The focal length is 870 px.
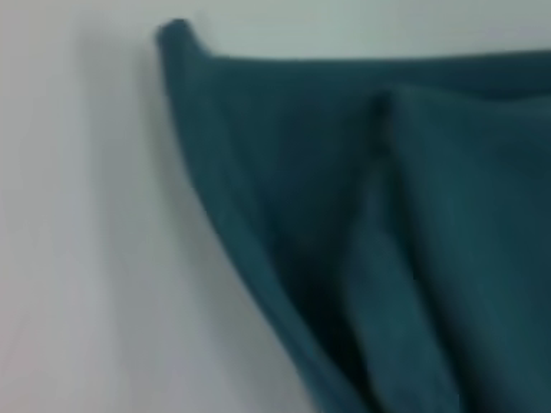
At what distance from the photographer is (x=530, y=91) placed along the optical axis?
0.304m

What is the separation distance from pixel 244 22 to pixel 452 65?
0.074 metres

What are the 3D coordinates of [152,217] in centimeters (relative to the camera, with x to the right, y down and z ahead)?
(-3.5, 0.3, 25.5)

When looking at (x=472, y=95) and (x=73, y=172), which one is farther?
(x=472, y=95)

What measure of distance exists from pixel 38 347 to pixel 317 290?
0.078 meters

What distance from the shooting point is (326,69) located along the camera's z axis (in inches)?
11.28

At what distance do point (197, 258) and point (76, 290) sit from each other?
34 millimetres

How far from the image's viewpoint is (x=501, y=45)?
31.5 centimetres

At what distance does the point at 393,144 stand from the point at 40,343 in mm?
120

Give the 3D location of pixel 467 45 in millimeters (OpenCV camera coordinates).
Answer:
(69, -58, 311)

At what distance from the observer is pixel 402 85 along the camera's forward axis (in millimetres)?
289

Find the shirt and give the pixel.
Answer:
(508,280)

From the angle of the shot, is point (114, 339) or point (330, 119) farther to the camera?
point (330, 119)

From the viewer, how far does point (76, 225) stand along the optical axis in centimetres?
24.9

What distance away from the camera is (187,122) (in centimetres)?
26.6

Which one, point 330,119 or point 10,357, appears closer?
point 10,357

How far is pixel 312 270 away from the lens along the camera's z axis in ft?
0.842

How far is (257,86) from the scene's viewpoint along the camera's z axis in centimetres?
27.9
